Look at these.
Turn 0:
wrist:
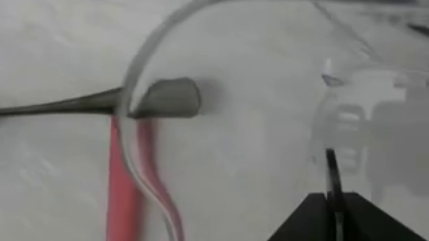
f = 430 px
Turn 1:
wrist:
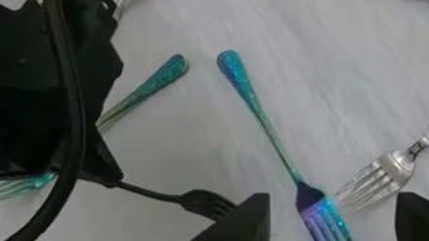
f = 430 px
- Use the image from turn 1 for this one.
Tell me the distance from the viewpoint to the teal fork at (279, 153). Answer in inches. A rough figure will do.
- 13in
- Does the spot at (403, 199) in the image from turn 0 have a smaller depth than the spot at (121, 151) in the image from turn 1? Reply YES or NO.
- YES
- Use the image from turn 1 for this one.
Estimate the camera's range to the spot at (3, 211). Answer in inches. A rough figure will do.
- 16in
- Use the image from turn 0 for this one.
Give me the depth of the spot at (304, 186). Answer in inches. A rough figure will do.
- 7in
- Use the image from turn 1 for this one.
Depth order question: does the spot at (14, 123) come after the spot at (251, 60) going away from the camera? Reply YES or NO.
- NO
